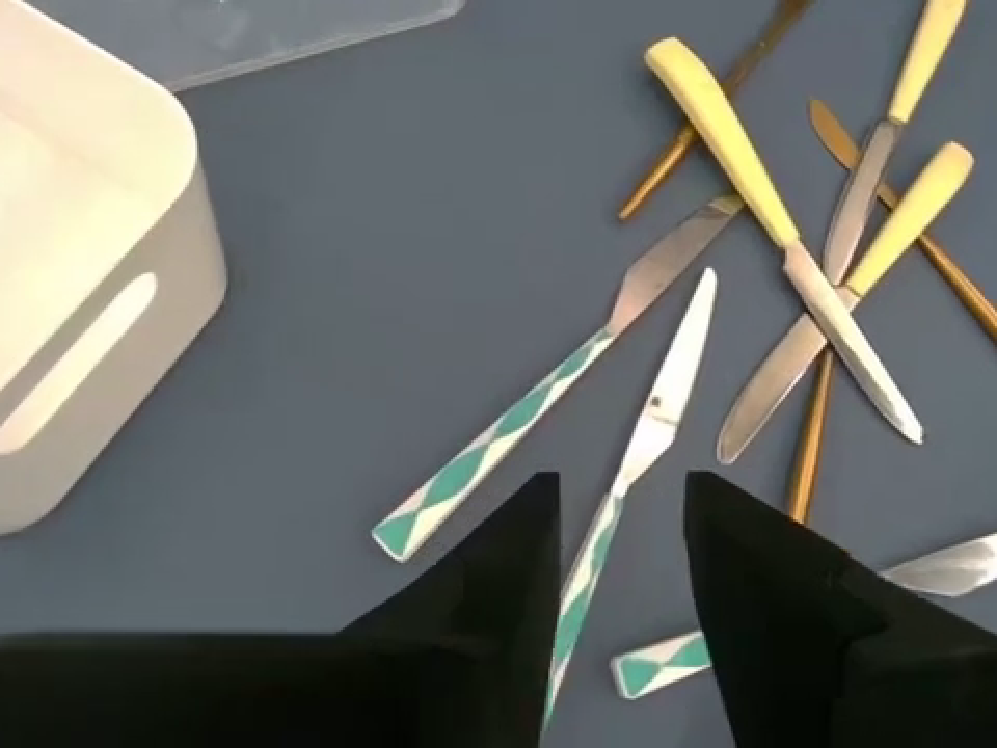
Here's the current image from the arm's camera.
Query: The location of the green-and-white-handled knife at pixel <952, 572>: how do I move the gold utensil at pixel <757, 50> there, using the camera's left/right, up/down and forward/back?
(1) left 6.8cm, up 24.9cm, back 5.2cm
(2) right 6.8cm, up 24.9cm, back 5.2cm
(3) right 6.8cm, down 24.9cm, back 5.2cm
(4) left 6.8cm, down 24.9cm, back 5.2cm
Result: 3
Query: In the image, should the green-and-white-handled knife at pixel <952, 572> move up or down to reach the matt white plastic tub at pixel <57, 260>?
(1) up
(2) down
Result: 1
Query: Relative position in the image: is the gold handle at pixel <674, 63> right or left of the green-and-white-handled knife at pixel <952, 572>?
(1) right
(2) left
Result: 2
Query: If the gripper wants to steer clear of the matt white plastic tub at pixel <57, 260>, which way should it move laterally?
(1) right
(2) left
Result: 1
